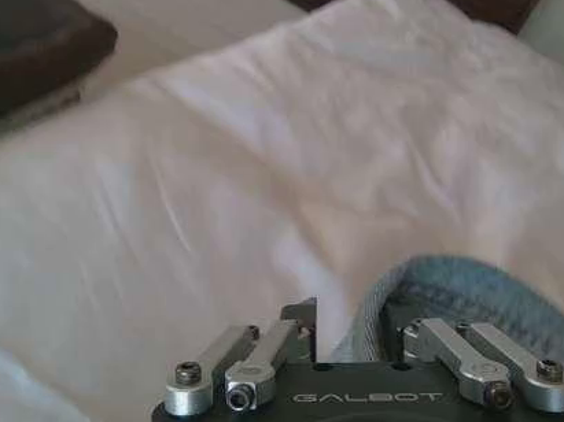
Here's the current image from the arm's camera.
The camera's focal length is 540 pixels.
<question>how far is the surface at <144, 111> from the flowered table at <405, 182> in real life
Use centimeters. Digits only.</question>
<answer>flowered table not visible</answer>
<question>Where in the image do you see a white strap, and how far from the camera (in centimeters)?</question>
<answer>white strap not visible</answer>
<question>Are the camera and the surface at <255, 182> more than 20 centimeters apart? True or false?</question>
<answer>true</answer>
<question>Camera-to-white quilt at <294, 159> range (centimeters)? Digits only.</question>
<answer>40.1</answer>
